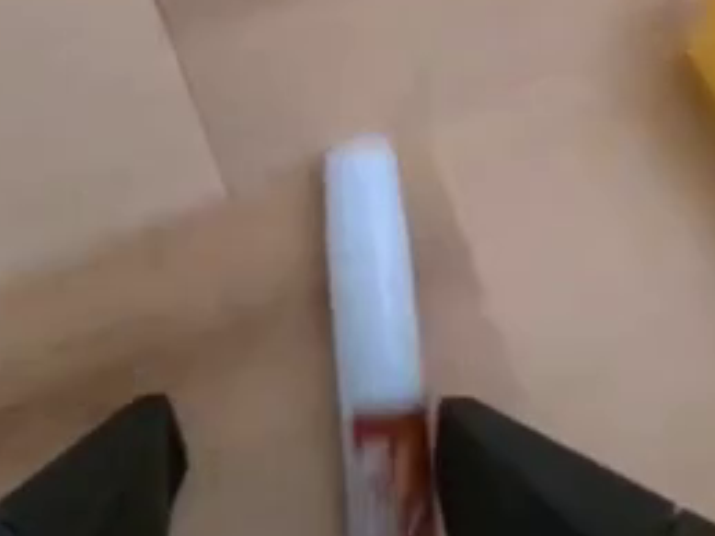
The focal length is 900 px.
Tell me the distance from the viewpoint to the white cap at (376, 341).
3.9 inches.
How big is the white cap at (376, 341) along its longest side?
1.2 inches.
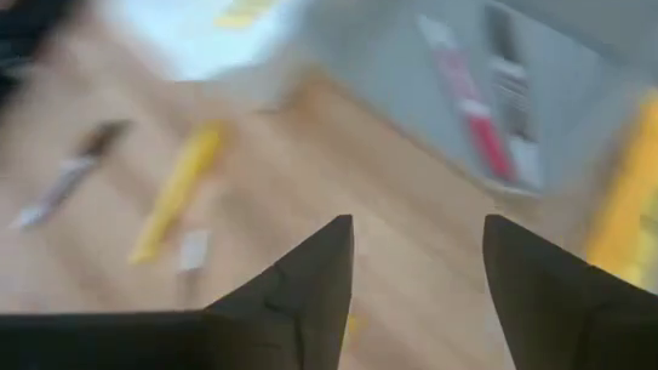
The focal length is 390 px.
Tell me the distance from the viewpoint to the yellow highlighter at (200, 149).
13.2 inches.
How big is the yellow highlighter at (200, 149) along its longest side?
5.3 inches.
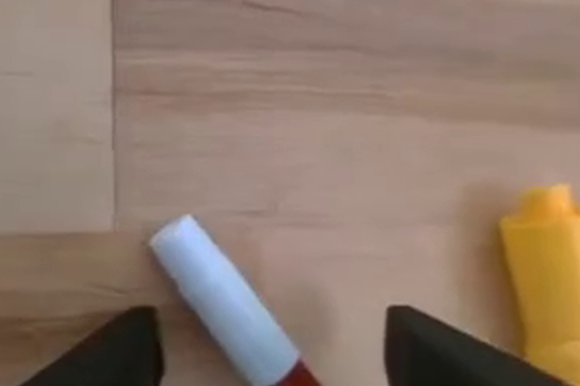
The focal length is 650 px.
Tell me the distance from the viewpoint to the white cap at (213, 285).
3.6 inches.
